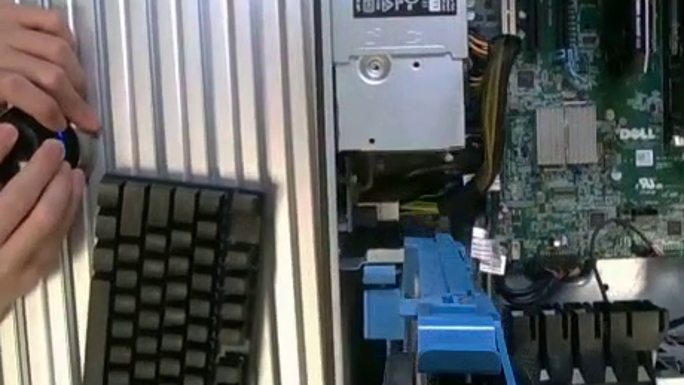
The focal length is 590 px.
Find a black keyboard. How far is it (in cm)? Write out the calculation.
Location: (176, 259)
Endpoints: (86, 343), (247, 356)
Apparent span = √((247 − 86)² + (356 − 343)²) = 162 px
True span ≈ 11.9 cm
Depth = focal length × true span / apparent span = 590 × 11.9 / 162 = 43.3 cm
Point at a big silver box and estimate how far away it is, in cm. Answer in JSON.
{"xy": [400, 78], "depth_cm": 28.8}
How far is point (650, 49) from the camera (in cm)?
36.3
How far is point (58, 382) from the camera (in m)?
0.468
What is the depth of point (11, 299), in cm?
42.6
